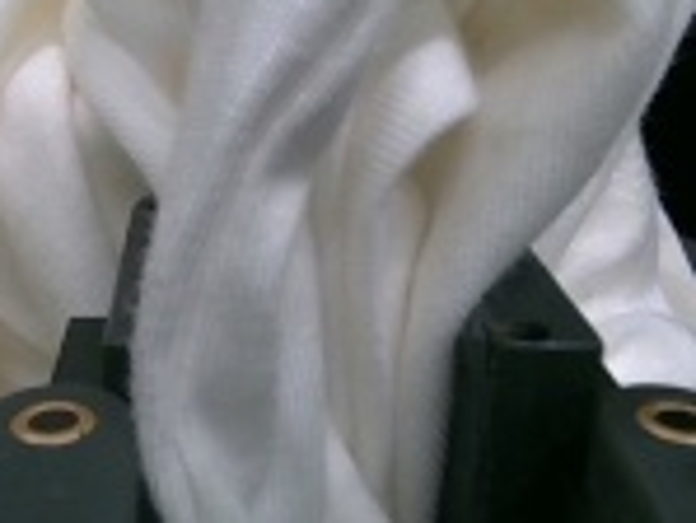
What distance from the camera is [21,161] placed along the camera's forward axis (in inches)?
4.55

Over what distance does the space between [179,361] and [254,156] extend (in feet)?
0.052

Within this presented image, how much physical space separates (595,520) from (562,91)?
3.3 centimetres

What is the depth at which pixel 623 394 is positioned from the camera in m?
0.080

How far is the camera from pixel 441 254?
8.3 cm

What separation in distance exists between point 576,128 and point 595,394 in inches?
0.80

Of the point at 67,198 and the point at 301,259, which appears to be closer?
the point at 301,259

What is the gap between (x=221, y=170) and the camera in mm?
72

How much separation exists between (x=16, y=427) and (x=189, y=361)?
0.013 m

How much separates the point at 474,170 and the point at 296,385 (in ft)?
0.073

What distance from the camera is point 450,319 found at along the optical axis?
0.272 feet

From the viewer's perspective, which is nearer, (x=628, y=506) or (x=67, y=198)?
(x=628, y=506)

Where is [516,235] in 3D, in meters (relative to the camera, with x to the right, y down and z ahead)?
(0.013, -0.002, 0.083)

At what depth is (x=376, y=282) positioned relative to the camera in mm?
82

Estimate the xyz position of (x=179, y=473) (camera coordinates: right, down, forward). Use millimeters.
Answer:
(-12, 15, 73)

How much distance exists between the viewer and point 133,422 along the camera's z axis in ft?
0.243

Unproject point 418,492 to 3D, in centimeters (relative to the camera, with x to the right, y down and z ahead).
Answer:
(0.5, 1.9, 8.6)

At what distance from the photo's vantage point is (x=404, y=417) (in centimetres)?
8.4

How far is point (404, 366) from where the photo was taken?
0.275ft

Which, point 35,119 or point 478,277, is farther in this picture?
point 35,119
